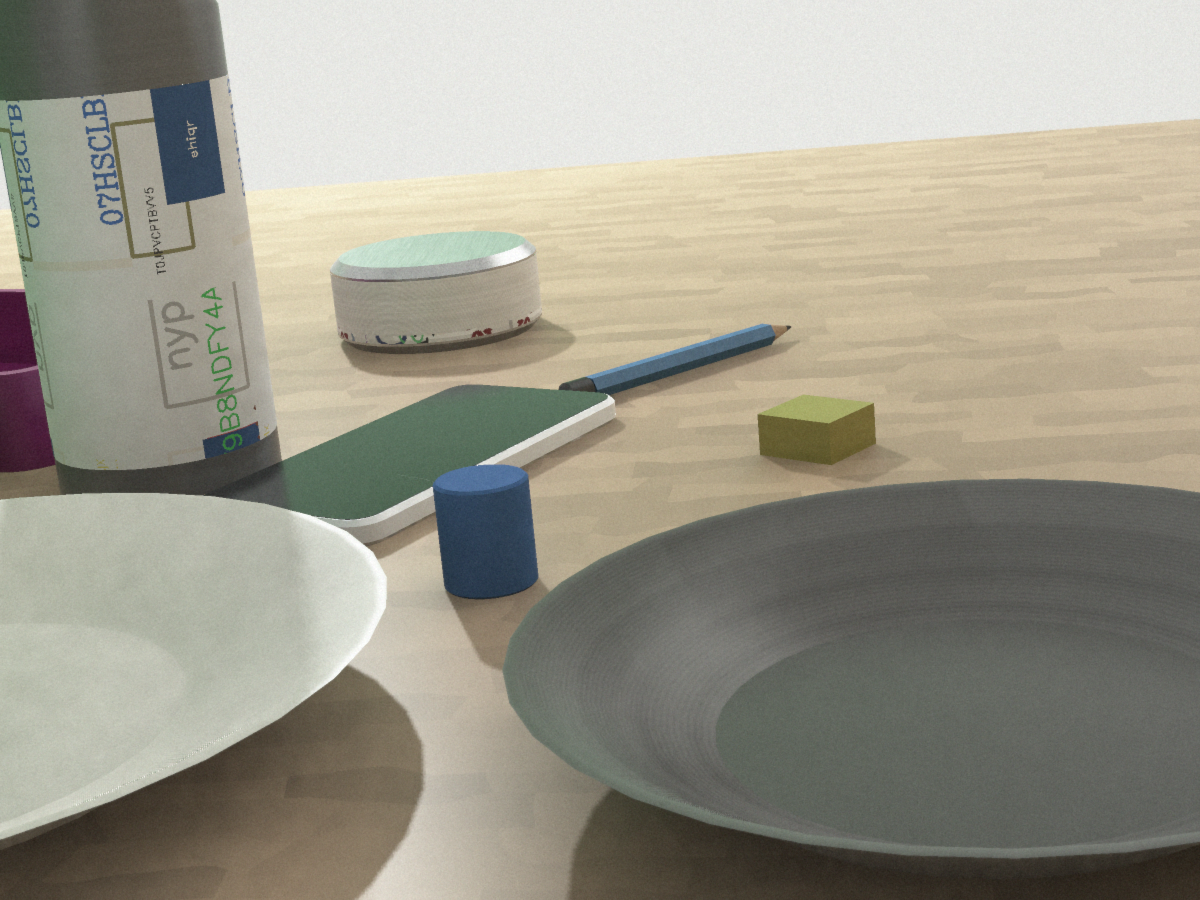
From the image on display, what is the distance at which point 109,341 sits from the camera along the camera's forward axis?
55.8 cm

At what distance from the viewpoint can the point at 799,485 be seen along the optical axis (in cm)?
54.6

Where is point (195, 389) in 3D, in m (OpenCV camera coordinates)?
(-0.121, -0.018, 0.567)

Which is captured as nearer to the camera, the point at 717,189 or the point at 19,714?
the point at 19,714

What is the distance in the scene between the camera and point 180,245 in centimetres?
55.6

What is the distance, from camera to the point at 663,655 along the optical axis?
40.4cm

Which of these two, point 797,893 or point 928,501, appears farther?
point 928,501

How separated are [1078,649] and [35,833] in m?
0.216

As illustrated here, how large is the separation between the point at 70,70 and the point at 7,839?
259mm

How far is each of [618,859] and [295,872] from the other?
0.060m

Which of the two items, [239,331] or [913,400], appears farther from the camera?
[913,400]

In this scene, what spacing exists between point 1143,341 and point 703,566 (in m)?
0.300

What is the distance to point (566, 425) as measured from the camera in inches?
23.81

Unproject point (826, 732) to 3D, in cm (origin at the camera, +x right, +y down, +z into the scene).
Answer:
(4.5, 5.6, 37.7)

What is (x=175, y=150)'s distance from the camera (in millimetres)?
550

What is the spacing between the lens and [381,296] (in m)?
0.748

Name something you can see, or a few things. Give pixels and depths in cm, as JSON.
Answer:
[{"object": "cylinder", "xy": [485, 531], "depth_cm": 47.2}, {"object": "can", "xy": [436, 292], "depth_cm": 74.3}]

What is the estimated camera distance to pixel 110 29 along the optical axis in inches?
21.05
